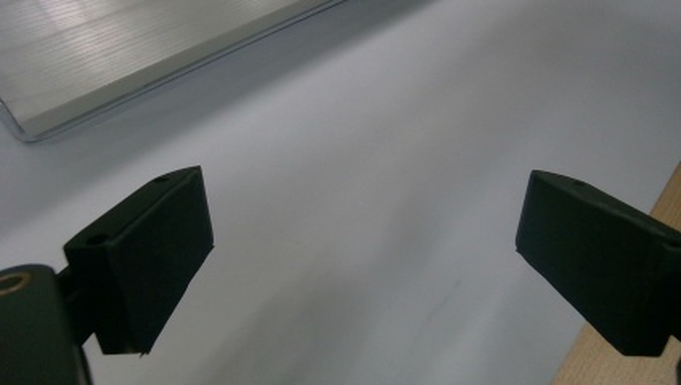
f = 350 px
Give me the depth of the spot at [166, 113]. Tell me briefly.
The spot at [166, 113] lies at roughly 7.6 inches from the camera.
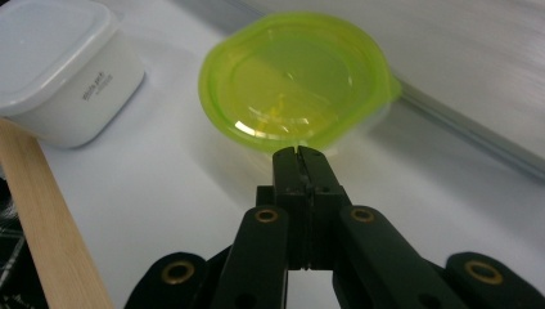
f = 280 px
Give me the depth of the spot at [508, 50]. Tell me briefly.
The spot at [508, 50] lies at roughly 8.0 inches from the camera.
